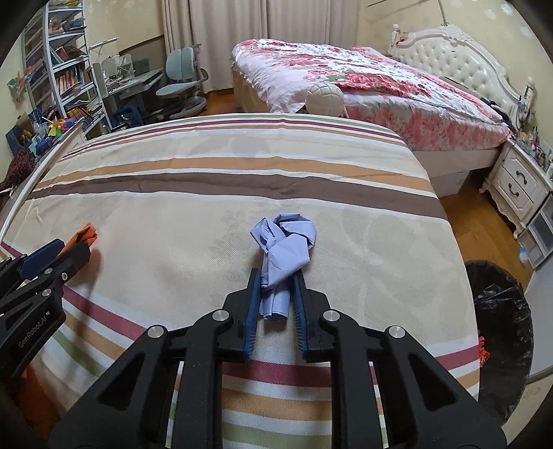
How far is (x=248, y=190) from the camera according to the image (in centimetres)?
18.3

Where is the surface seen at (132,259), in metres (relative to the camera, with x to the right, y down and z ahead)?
(-0.114, 0.028, 0.138)

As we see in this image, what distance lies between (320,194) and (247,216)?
0.210ft

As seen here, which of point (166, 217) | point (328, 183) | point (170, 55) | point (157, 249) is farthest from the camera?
point (170, 55)

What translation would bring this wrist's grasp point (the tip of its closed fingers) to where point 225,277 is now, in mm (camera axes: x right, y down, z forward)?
(-34, -2, 2)

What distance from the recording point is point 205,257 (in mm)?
140

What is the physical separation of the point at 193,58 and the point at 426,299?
2.470 metres

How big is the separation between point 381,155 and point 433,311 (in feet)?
0.606

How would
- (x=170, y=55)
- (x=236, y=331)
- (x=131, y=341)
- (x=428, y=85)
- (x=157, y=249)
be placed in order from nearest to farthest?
1. (x=236, y=331)
2. (x=131, y=341)
3. (x=157, y=249)
4. (x=428, y=85)
5. (x=170, y=55)

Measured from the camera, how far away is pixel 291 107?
0.481 meters

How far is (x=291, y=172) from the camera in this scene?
0.198 meters

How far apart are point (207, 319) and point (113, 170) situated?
11.00 inches

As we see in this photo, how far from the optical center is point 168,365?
0.056 metres

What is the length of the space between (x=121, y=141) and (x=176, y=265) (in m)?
0.322

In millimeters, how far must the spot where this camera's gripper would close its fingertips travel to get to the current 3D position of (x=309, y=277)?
20

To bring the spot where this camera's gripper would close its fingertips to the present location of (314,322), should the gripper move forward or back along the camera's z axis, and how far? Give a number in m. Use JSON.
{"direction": "back", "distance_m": 0.055}

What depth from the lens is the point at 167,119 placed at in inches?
71.18

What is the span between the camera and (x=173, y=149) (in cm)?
24.2

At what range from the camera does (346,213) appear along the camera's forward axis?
0.164 metres

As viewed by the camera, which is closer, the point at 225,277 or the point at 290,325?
the point at 290,325

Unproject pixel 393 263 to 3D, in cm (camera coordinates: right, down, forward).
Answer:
(8.3, 2.9, 13.4)

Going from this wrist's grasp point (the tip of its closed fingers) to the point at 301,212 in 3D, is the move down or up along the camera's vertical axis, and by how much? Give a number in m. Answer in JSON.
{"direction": "up", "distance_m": 0.045}

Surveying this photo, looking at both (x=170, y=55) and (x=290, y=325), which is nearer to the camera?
(x=290, y=325)

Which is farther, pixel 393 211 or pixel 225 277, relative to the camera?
pixel 393 211

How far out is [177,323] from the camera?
4.31 inches

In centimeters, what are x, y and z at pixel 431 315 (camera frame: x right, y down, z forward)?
(10.4, 6.3, 10.7)

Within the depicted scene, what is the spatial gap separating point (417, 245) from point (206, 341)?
0.160m
